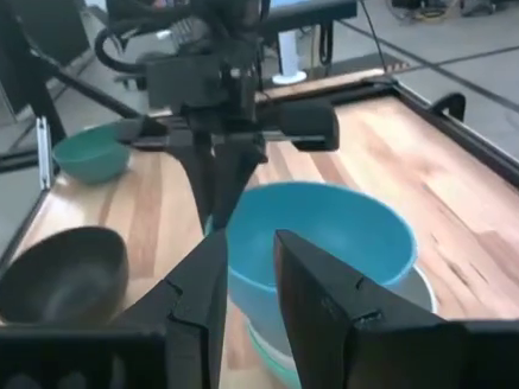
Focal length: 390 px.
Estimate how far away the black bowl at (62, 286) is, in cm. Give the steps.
Actual size ~ 14.8 cm
Edges: (1, 275), (127, 275)
Apparent size = 127 - 1 = 126 px
Distance = focal length * actual size / apparent size = 390 * 14.8 / 126 = 45.8 cm
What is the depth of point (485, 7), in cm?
392.8
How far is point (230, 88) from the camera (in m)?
0.265
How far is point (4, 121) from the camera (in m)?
3.841
